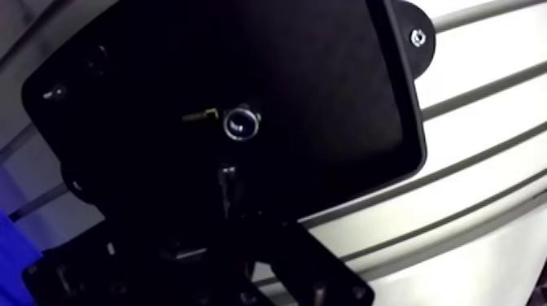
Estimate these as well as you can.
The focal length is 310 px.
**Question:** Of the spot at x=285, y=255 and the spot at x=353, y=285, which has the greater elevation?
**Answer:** spot at x=353, y=285

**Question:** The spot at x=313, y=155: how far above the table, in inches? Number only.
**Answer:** 0.0

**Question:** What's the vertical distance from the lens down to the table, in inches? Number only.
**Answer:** 6.0

